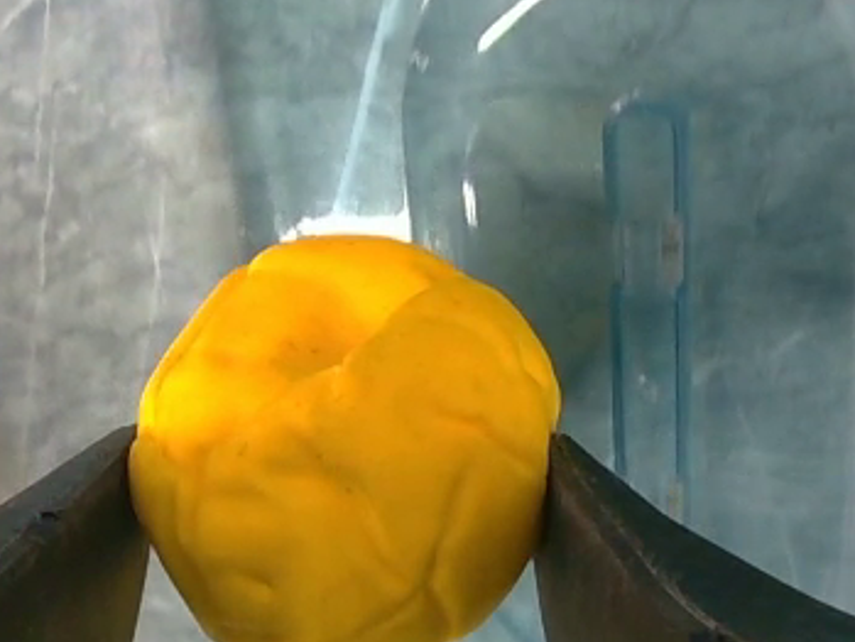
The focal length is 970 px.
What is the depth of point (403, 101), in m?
0.189
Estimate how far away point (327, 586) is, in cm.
12.0
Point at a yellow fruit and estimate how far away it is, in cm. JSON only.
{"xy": [346, 422], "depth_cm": 12.0}
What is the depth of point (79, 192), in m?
0.233
